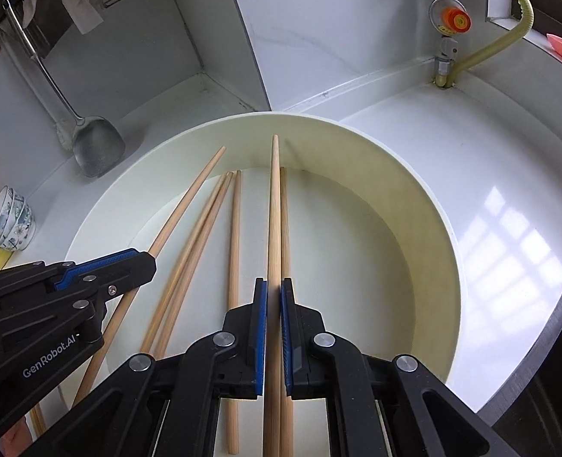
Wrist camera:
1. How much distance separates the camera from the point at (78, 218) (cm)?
Estimated at 33.3cm.
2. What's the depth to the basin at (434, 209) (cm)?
Depth: 13.3cm.
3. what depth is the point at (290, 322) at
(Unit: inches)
About 3.5in from the camera.
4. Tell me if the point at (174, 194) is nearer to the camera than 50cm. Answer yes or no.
Yes
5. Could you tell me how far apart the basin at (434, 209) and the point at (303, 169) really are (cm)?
Looks like 13.2cm.
